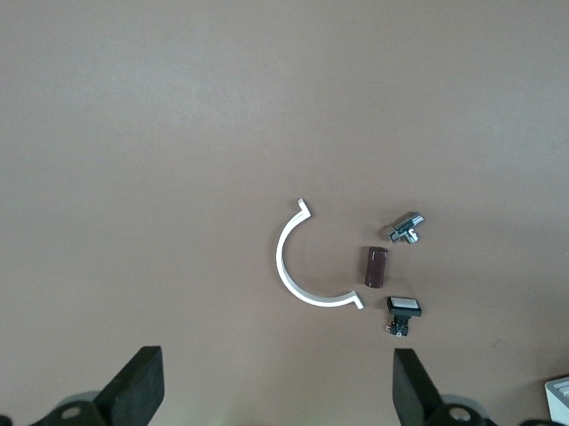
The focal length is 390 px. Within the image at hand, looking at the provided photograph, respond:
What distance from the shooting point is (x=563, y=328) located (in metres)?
0.63

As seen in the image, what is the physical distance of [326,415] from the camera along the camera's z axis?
67.9 cm

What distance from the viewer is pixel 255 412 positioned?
686 millimetres

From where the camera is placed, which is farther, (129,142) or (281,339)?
(281,339)

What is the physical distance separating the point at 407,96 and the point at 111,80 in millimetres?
444

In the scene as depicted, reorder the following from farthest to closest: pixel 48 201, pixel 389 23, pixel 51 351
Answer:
pixel 51 351 → pixel 48 201 → pixel 389 23

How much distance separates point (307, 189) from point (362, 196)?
8.6cm

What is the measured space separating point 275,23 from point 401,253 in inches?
15.70

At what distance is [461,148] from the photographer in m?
0.59

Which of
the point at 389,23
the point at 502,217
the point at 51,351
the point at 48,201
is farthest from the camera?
the point at 51,351

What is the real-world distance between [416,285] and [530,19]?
1.403 feet

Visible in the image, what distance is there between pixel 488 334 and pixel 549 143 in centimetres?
32.2

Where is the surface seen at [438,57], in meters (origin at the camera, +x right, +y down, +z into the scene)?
(0.226, -0.229, 0.567)

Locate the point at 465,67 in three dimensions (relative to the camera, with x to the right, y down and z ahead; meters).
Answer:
(0.267, -0.215, 0.567)

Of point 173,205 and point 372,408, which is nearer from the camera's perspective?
point 173,205

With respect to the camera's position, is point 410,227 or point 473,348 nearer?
point 410,227

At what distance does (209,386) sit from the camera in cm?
68.2

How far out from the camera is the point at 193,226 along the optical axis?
2.080 feet

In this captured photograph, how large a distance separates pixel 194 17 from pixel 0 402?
0.74 metres

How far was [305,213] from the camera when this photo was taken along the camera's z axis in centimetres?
60.1

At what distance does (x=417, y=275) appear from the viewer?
62.6 centimetres

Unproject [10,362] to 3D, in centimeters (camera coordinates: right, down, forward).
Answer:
(-47.8, 26.3, 69.5)

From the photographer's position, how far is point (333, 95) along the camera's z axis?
23.07 inches
